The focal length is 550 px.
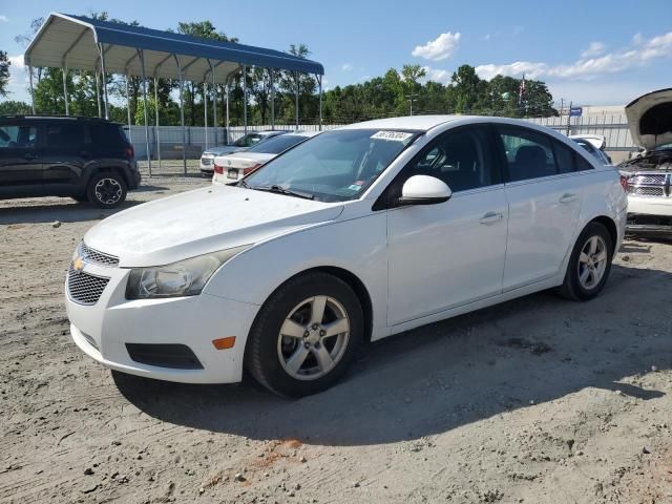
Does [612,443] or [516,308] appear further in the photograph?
[516,308]

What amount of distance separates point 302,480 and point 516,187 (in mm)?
2820

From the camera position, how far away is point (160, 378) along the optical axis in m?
3.01

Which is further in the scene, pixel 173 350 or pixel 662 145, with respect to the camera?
pixel 662 145

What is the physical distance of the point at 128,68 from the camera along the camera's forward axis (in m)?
25.4

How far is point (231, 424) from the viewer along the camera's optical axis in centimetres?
306

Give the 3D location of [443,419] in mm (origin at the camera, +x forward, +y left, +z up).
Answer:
(3111, -610, -950)

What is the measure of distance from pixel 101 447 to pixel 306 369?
1186 millimetres

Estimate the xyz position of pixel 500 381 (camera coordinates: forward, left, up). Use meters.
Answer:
(3.57, -1.07, -0.84)

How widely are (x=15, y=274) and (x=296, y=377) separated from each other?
4423 millimetres

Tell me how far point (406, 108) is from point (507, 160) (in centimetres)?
6885

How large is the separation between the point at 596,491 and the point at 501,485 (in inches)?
16.7

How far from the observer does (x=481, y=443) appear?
9.43 ft

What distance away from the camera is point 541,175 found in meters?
4.60

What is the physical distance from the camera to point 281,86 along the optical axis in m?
61.9

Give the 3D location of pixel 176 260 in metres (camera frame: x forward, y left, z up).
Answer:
(2.94, 0.85, -0.05)

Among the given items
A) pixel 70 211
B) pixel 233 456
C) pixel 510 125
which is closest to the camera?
pixel 233 456

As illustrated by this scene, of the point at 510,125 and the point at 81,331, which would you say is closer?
the point at 81,331

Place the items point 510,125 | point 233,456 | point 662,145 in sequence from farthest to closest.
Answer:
1. point 662,145
2. point 510,125
3. point 233,456

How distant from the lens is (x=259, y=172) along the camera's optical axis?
14.8 ft

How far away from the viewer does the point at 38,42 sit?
20.6 meters

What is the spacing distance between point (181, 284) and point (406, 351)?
6.04ft

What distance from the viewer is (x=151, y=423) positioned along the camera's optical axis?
306 cm
